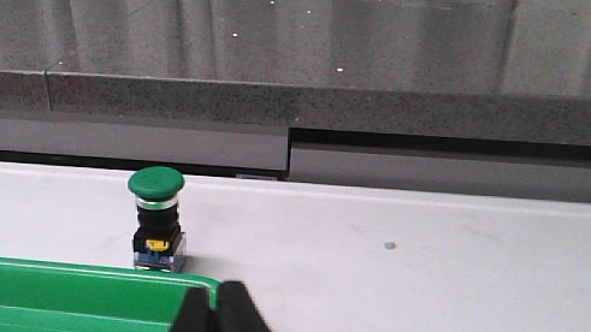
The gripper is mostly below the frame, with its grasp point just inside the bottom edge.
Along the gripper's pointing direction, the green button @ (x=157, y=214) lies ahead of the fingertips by twenty-six centimetres.
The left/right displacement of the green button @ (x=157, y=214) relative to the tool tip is four centimetres left.
